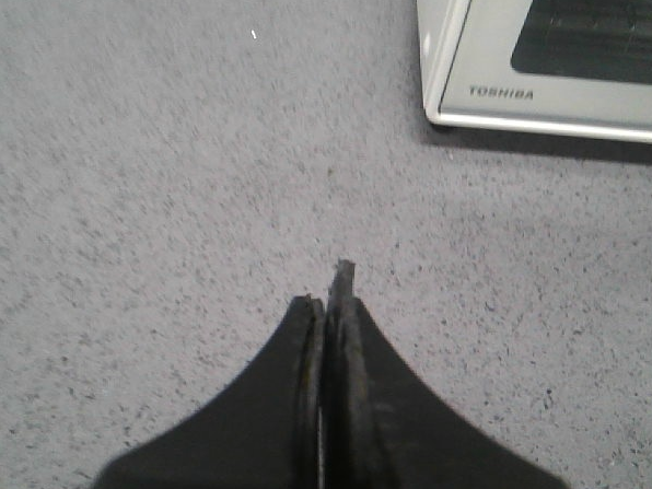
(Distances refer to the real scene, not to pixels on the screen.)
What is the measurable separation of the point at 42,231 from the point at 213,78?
0.17 meters

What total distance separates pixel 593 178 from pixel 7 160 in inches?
15.22

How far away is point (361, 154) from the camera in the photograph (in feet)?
1.20

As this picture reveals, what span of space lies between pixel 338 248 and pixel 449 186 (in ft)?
0.30

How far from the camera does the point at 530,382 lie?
10.88 inches

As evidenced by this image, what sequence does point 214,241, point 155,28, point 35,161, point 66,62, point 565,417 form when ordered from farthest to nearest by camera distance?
point 155,28 → point 66,62 → point 35,161 → point 214,241 → point 565,417

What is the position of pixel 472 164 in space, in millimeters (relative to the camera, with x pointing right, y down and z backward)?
(100, -55, -364)

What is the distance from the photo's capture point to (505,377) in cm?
27.7

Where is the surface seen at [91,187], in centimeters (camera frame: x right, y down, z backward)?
(-14.7, -3.6, -33.8)

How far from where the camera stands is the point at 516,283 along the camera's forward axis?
12.19 inches

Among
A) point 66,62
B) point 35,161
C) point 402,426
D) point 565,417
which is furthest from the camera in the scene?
point 66,62

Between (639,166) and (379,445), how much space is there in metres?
0.38

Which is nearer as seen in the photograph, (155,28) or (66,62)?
(66,62)

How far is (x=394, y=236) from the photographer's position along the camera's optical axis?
1.068ft

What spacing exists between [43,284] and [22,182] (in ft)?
0.27

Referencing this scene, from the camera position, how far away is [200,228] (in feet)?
1.06

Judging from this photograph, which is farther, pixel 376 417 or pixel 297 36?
pixel 297 36

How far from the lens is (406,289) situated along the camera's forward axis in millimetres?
304

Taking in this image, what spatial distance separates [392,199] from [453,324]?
91 mm

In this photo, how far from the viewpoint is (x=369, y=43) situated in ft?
1.46

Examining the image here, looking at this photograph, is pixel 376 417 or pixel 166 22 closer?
pixel 376 417

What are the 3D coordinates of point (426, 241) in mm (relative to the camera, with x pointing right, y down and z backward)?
(61, -2, -325)

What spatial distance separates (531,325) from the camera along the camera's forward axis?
29.4cm
